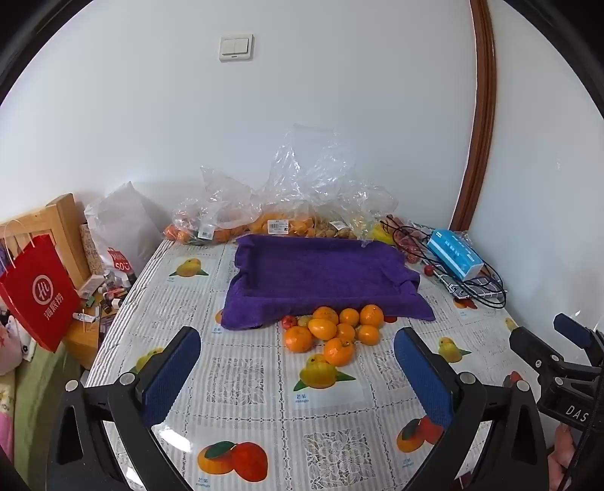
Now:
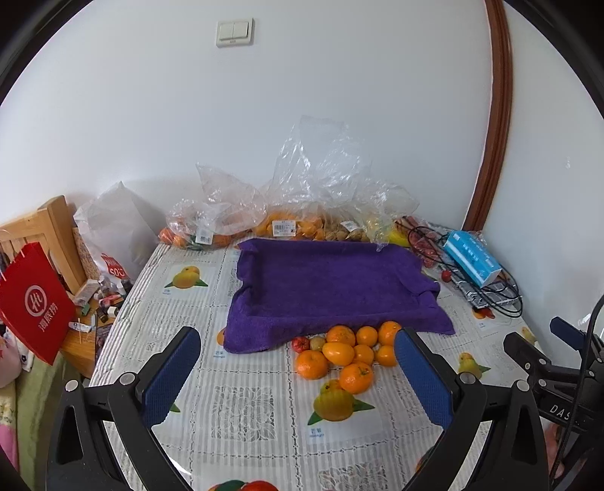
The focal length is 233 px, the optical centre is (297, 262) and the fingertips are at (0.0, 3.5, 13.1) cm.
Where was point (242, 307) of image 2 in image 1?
[239, 289]
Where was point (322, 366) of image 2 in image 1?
[307, 339]
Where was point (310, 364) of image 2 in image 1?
[297, 337]
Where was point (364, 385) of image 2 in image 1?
[345, 357]
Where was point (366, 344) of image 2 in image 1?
[348, 323]
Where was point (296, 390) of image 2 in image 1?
[284, 361]
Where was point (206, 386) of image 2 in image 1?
[204, 357]
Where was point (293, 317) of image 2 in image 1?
[284, 298]
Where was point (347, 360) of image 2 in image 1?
[330, 335]
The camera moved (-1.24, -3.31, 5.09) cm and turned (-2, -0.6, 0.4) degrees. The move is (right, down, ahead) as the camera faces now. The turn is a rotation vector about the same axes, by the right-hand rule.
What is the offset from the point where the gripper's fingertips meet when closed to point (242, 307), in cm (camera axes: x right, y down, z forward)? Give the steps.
In image 1: (239, 289)
Lens distortion: small
With the camera's turn undone = (239, 289) rotated by (2, 0.6, -0.4) degrees = (242, 281)
Shift in y = 281 - 307 = -26 px
Pixels from centre = 281 - 262 = 19 px
Depth = (focal length * move down - pixels from centre * move ahead) / shift = (233 * (-3.31) - 19 * 5.09) / (-26) = (-771.23 - 96.71) / (-26) = -867.94 / (-26) = 33.4 cm
Right of the camera ≈ -8.1 cm
Down from the camera ≈ 6.7 cm
Offset = (right, down, depth) - fingertips = (-8.1, 6.7, 33.4) - (0.0, 3.5, 13.1) = (-8.1, 3.2, 20.3) cm
Is that point where the fingertips would close? no
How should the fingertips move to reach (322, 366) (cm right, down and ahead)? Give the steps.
In image 1: (307, 339)
Lens distortion: too large to triangulate
Depth by eye ≈ 27.4 cm
Right of the camera ≈ 3.1 cm
Down from the camera ≈ 13.2 cm
Offset = (right, down, depth) - fingertips = (3.1, 13.2, 27.4) - (0.0, 3.5, 13.1) = (3.1, 9.7, 14.3) cm
Is that point where the fingertips would close? no
